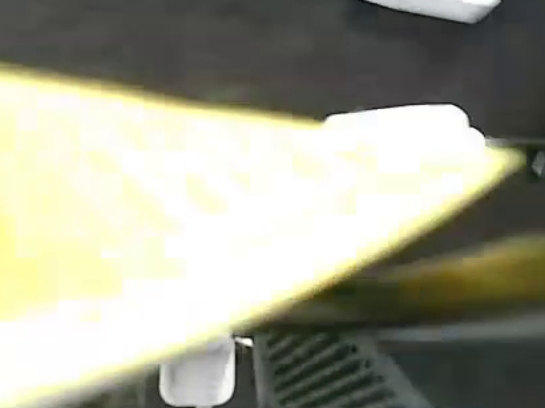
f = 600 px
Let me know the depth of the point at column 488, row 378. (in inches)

It's roughly 8.9 inches from the lens.

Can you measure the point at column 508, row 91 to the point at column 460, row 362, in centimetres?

About 10.2 centimetres apart.

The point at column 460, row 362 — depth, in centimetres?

Approximately 22.6 centimetres.

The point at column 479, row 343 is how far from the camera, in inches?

About 8.9 inches.

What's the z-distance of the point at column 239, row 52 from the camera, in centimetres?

It's roughly 22.1 centimetres from the lens.

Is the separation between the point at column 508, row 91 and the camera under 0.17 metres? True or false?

False.

